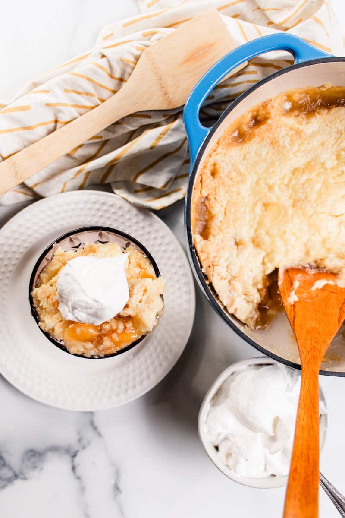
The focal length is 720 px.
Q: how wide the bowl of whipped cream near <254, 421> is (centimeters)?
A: 12.0 cm
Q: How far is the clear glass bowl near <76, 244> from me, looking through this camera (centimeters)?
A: 67.6 cm
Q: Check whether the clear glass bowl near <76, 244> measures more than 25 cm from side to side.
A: Nope
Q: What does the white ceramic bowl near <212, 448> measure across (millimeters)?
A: 117 mm
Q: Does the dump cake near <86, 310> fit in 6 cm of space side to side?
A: Nope
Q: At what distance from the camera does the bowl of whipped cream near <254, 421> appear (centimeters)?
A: 65.8 cm
